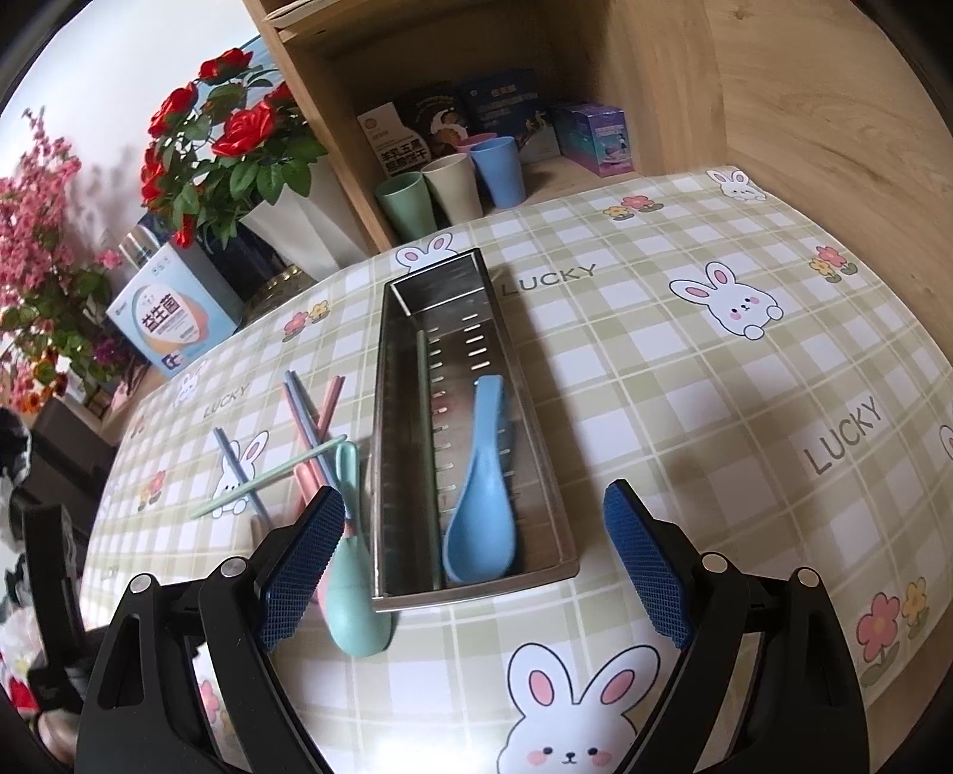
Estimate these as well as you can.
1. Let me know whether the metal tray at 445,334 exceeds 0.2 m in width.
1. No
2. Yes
1
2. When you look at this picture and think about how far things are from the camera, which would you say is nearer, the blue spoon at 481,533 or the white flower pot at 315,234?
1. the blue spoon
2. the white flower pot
1
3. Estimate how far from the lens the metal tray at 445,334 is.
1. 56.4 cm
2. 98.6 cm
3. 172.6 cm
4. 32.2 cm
4
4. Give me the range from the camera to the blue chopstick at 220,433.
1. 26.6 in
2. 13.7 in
2
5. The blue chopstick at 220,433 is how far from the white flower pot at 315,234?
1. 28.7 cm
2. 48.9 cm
1
